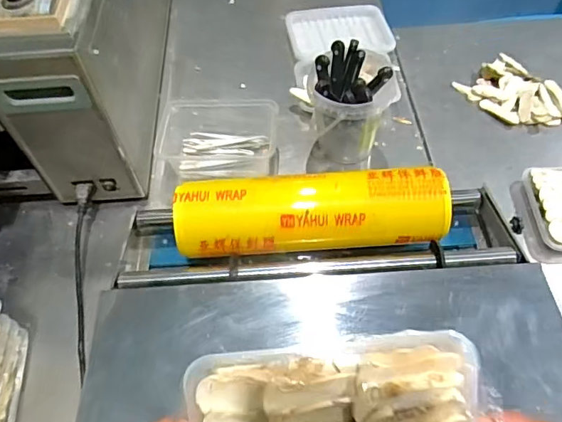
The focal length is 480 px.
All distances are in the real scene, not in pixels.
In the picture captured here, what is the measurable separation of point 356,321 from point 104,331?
0.833 feet

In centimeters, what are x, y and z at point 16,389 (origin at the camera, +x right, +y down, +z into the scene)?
(-30.1, 20.3, 54.6)

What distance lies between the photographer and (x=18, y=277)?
0.649 meters

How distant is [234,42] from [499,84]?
18.92 inches

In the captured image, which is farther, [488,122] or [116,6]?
[488,122]

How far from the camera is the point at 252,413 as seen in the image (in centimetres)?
29.6

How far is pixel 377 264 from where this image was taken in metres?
0.553

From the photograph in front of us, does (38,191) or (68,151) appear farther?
(38,191)

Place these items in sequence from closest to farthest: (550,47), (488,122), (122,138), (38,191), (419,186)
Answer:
(419,186) < (122,138) < (38,191) < (488,122) < (550,47)

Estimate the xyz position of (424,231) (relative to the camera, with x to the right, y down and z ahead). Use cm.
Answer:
(16.3, 2.4, 54.1)

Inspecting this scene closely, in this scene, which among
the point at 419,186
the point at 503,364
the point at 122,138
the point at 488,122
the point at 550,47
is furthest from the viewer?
the point at 550,47

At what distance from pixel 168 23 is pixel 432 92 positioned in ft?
1.713

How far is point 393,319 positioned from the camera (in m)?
0.476

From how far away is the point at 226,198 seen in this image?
1.797ft

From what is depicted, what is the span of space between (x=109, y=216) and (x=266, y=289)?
1.066ft

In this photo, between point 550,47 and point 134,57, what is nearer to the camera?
point 134,57

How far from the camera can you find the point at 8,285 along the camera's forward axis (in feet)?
2.099

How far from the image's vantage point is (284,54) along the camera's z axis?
2.828 feet

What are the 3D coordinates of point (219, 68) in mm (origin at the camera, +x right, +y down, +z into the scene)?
(-112, -259, 877)

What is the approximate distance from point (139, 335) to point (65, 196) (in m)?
0.297

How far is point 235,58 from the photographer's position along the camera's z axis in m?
0.885

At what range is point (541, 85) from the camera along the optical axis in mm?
785

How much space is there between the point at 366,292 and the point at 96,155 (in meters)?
0.398
